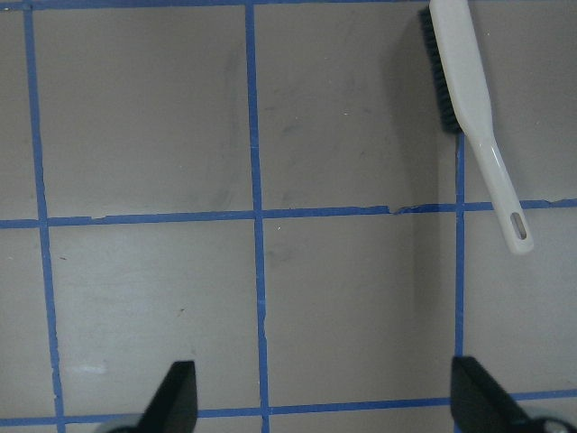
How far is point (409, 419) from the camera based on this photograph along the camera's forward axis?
1.694 feet

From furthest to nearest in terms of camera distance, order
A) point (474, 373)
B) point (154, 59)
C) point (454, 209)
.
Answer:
1. point (454, 209)
2. point (154, 59)
3. point (474, 373)

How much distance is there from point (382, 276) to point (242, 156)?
0.713ft

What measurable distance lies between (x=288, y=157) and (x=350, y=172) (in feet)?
0.241

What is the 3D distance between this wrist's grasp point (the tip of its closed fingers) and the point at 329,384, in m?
0.380

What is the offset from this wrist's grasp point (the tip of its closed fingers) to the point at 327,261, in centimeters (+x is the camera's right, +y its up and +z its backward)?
(2.9, 0.4, -33.4)

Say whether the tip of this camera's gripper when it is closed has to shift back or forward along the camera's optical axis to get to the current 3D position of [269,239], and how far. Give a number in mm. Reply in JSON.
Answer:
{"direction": "forward", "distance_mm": 329}

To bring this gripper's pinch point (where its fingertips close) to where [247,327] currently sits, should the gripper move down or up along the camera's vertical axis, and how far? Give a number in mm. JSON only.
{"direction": "down", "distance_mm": 76}

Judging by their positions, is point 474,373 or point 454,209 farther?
point 454,209

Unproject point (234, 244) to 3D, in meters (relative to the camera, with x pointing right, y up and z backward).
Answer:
(-0.069, -0.035, -0.487)

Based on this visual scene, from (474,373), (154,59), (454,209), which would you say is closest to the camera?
(474,373)

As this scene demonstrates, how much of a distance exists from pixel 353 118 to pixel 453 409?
380mm

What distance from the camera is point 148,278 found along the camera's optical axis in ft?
1.596

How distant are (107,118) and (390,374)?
449 mm

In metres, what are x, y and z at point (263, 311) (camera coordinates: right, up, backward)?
(-0.036, -0.117, -0.496)

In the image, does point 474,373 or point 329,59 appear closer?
point 474,373

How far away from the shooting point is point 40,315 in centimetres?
48.5

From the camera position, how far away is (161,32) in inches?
18.17

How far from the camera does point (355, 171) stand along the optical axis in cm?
48.5

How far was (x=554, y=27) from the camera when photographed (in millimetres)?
478

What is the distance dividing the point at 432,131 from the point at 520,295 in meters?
0.228

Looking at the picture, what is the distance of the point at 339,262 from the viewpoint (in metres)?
0.494

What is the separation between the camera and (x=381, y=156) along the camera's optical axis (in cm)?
48.5

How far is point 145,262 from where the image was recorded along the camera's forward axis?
1.590 feet

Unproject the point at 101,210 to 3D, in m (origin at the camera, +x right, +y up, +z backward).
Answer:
(-0.220, 0.004, -0.477)

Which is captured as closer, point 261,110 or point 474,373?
point 474,373

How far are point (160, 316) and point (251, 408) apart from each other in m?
0.158
